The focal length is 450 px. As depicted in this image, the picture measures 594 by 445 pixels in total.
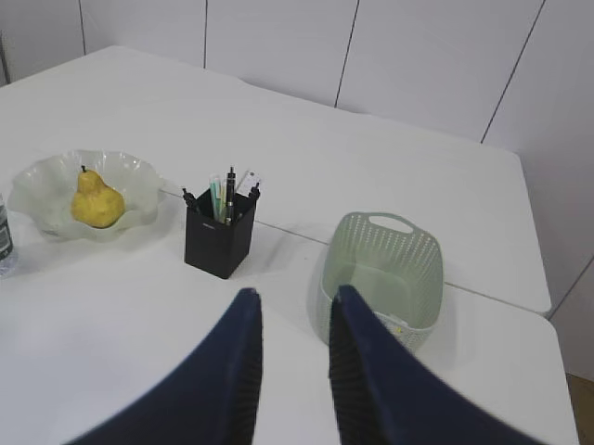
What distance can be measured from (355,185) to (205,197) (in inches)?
14.56

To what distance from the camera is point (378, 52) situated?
114.3 centimetres

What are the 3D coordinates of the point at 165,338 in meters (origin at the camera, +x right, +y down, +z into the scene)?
(-0.164, 0.166, 0.565)

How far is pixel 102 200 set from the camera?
68.1cm

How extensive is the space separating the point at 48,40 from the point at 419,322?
1.478 meters

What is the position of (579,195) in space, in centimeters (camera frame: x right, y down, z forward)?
(71.7, -2.4, 117.5)

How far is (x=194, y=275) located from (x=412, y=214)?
0.436 m

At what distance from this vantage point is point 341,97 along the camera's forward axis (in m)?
1.239

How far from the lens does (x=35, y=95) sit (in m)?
1.037

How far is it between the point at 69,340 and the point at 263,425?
25.0 centimetres

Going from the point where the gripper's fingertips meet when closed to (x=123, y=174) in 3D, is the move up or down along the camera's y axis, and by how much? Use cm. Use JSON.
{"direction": "up", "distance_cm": 7.7}

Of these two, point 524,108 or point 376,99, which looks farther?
point 376,99

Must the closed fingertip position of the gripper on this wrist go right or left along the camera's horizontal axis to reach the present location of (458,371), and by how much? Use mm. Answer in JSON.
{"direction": "right", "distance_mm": 209}

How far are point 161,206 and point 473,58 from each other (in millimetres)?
791

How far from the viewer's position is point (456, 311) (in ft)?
2.245

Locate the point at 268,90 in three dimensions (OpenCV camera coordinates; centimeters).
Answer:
(-8.4, -31.9, 127.0)

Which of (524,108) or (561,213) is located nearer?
(524,108)

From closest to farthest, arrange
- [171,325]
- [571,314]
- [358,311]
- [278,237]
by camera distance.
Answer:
[358,311], [171,325], [278,237], [571,314]

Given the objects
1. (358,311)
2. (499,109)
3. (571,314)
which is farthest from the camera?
(571,314)

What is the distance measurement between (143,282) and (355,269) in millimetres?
316

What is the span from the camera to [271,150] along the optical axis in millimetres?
1000

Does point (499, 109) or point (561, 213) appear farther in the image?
point (561, 213)

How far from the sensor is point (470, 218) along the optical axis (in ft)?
2.936

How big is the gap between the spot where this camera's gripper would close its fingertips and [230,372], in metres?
0.044

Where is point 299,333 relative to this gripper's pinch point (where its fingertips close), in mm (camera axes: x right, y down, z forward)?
(2, 145, 484)

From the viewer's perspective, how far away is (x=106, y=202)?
2.244 feet

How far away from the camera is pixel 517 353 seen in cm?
63.6
